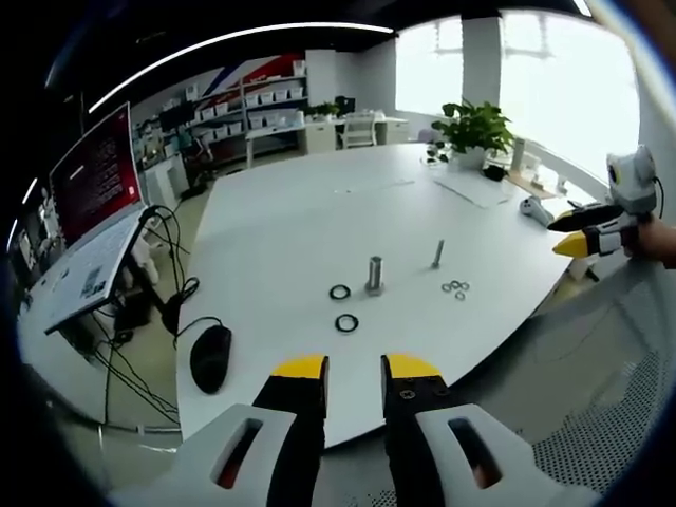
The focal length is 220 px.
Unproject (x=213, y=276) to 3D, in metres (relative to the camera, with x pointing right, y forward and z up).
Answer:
(-0.299, 0.416, -0.042)

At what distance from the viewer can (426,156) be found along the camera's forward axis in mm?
1082

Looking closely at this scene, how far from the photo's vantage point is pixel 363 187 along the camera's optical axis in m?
0.73

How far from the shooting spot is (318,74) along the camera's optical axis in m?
3.94

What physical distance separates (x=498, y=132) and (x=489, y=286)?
2.770ft

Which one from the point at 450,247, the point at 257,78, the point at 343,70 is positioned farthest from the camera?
the point at 343,70

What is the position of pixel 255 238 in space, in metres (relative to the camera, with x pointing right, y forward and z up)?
(-0.241, 0.518, 0.046)

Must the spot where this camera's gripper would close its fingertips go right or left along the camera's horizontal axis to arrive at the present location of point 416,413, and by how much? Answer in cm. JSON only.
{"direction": "right", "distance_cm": 2.4}

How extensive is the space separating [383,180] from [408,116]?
11.918 feet

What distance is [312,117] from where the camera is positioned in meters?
3.10

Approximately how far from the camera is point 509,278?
382mm

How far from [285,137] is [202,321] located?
5.16 meters

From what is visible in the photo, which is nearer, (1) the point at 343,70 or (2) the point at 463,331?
(2) the point at 463,331

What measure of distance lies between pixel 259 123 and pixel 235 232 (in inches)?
199.53

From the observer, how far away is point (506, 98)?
5.224 ft

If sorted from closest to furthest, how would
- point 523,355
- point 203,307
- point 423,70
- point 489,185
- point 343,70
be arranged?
point 523,355, point 203,307, point 489,185, point 423,70, point 343,70

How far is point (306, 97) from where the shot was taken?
13.734 ft

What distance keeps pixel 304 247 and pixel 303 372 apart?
0.41 meters

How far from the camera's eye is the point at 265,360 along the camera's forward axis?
28.0cm

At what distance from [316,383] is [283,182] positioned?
2.807 feet

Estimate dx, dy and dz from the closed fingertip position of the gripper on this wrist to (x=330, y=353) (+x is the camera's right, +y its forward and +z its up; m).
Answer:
(-0.029, 0.168, -0.084)

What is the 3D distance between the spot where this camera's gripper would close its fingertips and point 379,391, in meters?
0.17

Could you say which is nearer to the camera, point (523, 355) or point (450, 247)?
point (523, 355)

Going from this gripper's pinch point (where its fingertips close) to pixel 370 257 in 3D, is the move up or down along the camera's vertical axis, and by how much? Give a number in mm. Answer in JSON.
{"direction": "up", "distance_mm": 50}

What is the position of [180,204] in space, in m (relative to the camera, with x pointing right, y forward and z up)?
(-2.933, 2.905, 0.891)

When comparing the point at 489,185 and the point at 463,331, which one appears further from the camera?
the point at 489,185

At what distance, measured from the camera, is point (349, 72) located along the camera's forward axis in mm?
4068
